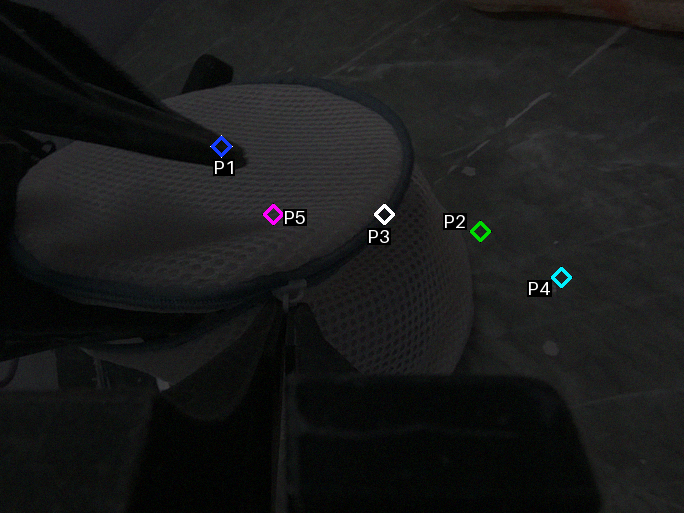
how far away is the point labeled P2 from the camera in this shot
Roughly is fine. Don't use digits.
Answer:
Two hundred sixty-seven millimetres.
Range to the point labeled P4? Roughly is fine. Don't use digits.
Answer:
Two hundred thirty-eight millimetres.
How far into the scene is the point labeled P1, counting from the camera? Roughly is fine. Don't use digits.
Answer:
One hundred twenty-seven millimetres.
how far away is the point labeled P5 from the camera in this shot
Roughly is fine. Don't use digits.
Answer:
One hundred forty-seven millimetres.
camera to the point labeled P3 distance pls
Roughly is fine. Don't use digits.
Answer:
One hundred fifty-eight millimetres.
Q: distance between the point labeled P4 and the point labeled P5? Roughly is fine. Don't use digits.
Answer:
One hundred sixty-one millimetres.
